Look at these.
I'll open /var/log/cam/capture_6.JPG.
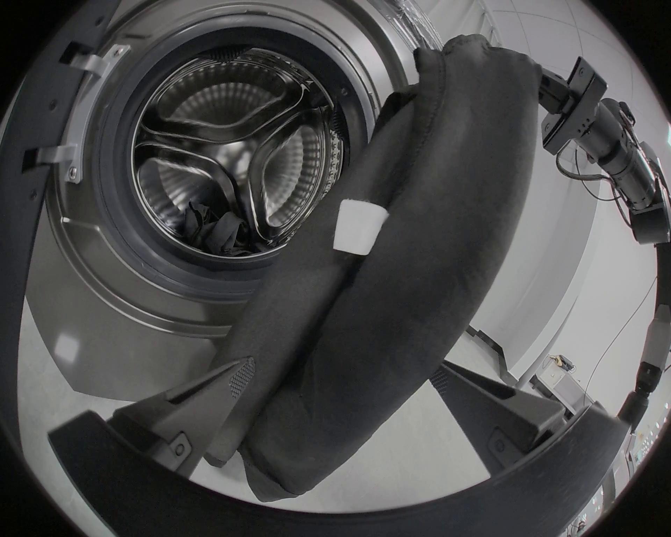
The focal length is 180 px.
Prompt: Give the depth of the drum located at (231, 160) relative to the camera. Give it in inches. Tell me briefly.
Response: I'd say 13.4 inches.

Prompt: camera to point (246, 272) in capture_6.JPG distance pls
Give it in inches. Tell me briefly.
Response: The camera is 9.8 inches from point (246, 272) in capture_6.JPG.

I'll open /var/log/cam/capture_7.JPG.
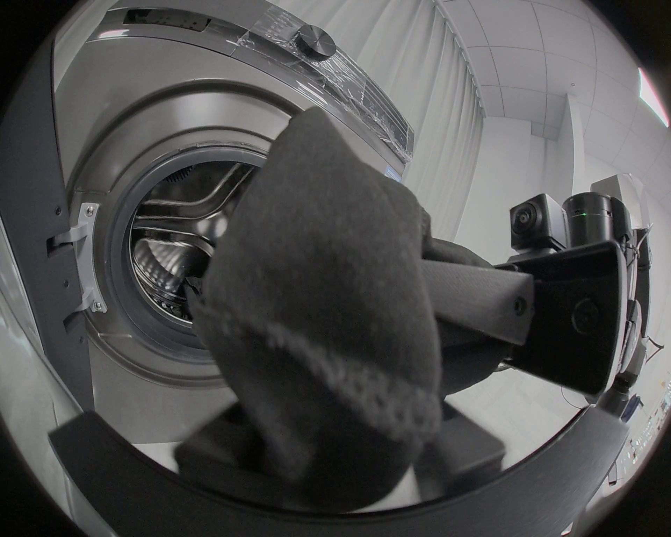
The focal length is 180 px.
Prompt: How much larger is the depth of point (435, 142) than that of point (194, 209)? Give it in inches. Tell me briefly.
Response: 28.5 inches farther.

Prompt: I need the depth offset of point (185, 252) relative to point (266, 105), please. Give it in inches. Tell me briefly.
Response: 9.2 inches more distance.

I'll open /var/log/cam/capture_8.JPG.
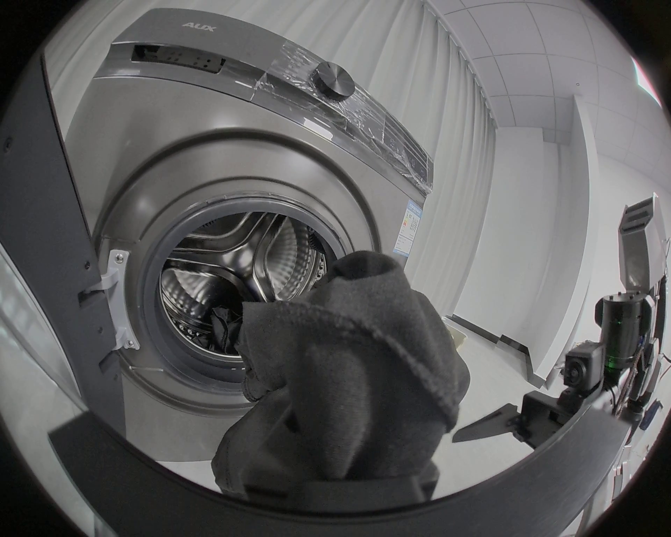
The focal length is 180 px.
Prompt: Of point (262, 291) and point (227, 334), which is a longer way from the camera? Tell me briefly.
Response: Point (262, 291) is farther.

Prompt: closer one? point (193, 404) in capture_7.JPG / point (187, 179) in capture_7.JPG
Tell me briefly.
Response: The nearer one is point (193, 404) in capture_7.JPG.

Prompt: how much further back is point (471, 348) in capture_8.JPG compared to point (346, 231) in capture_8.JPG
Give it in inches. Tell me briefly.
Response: Something like 44.7 inches.

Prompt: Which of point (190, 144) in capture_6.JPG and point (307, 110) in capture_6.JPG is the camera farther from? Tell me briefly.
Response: Point (307, 110) in capture_6.JPG is the more distant one.

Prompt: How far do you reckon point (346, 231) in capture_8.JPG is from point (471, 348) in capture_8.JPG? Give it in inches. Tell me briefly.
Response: About 75.8 inches, straight-line.

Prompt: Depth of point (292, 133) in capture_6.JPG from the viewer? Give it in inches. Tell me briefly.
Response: Around 15.5 inches.

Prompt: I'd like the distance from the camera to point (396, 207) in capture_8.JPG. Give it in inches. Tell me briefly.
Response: 12.4 inches or so.

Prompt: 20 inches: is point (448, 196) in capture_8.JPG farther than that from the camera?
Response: Yep.

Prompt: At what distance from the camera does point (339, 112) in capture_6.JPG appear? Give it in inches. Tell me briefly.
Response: The camera is 7.9 inches from point (339, 112) in capture_6.JPG.

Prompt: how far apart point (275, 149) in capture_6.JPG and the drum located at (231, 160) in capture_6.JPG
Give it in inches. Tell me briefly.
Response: 4.4 inches

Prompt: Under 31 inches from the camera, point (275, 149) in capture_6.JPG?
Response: Yep.

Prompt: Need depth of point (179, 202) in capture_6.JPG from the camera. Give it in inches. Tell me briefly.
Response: I'd say 12.9 inches.

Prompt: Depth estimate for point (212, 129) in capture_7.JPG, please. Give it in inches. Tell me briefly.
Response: The depth is 5.7 inches.

